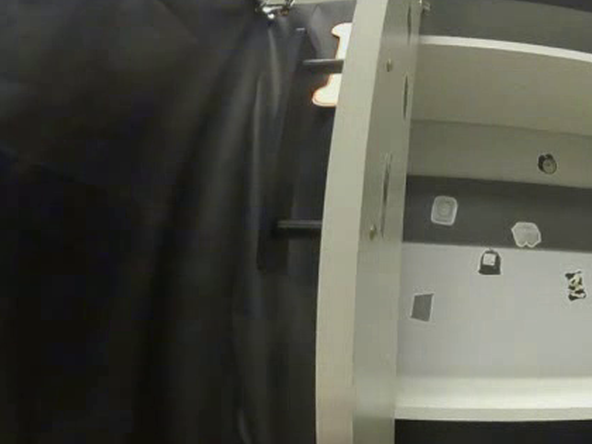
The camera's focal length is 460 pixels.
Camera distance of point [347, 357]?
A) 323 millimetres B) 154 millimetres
B) 154 millimetres
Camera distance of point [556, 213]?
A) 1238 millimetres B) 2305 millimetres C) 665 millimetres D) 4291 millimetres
C) 665 millimetres
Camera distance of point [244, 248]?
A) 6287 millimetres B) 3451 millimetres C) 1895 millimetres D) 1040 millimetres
D) 1040 millimetres
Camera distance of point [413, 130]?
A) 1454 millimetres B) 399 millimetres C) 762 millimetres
C) 762 millimetres
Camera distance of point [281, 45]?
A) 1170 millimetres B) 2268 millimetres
A) 1170 millimetres
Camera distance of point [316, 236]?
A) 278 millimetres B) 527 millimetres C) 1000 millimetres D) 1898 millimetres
C) 1000 millimetres
